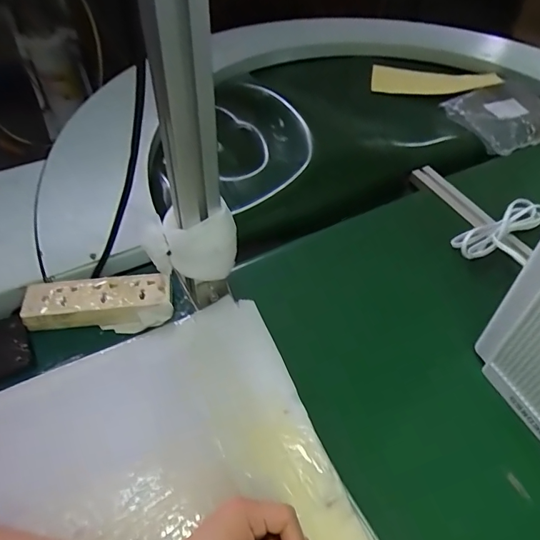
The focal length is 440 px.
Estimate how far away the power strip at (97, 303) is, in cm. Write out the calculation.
Opposite edges: (20, 312), (171, 301)
Real size ≈ 18.8 cm
Size in the image = √((171 − 20)² + (312 − 301)²) = 151 px
Distance = focal length × real size / size in the image = 440 × 18.8 / 151 = 54.8 cm
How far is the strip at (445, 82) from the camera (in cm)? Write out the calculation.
Opposite edges: (371, 74), (500, 83)
Real size ≈ 28.9 cm
Size in the image = √((500 − 371)² + (83 − 74)²) = 129 px
Distance = focal length × real size / size in the image = 440 × 28.9 / 129 = 98.6 cm
